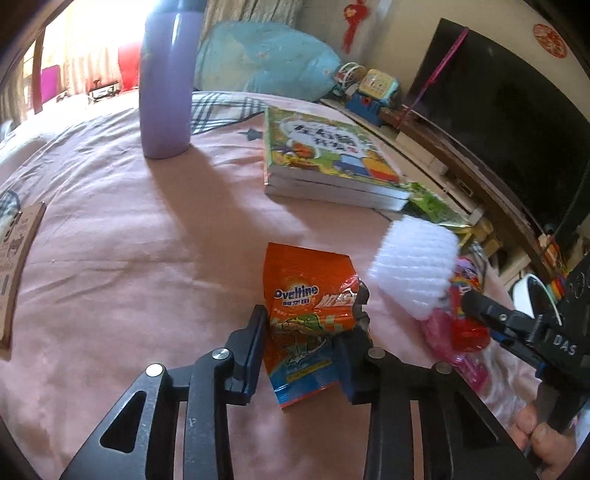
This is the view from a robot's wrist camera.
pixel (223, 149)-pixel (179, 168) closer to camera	pixel (179, 168)
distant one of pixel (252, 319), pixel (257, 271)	pixel (257, 271)
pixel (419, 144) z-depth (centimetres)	92.2
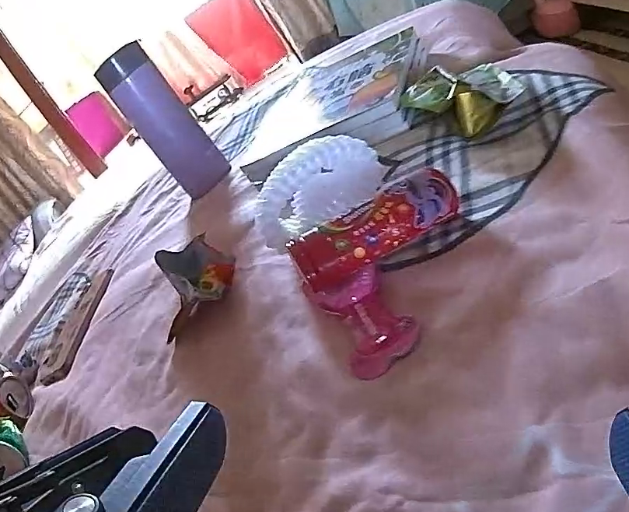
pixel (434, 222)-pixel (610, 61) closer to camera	pixel (434, 222)
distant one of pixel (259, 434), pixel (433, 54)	pixel (433, 54)
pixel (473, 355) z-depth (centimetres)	18.1
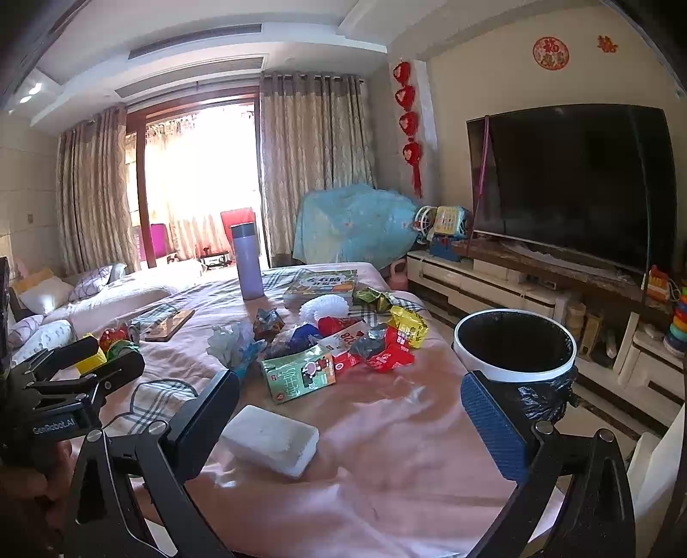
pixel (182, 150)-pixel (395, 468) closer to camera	pixel (395, 468)
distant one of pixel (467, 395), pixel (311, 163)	pixel (311, 163)
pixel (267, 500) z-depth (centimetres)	16.5
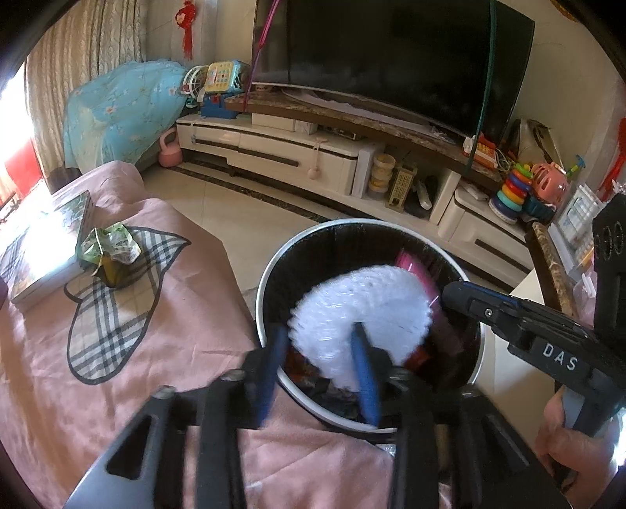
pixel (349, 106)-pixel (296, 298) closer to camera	pixel (296, 298)
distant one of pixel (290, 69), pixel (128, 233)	pixel (290, 69)
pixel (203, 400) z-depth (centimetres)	6.4
